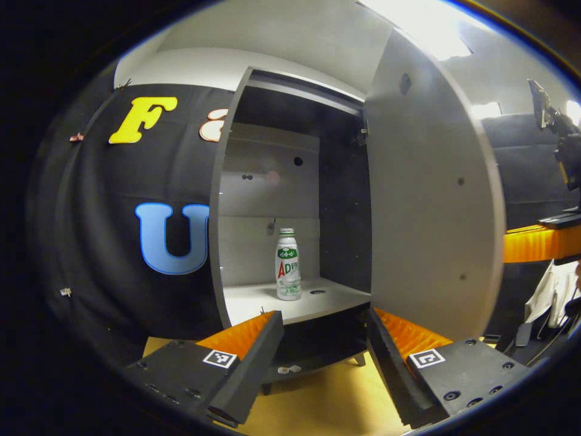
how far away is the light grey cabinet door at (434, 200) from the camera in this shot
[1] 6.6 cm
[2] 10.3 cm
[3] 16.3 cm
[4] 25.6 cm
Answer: 4
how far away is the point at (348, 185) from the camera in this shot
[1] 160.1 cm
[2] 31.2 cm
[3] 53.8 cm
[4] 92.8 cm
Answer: 3
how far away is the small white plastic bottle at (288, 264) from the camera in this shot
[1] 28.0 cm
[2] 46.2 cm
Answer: 2
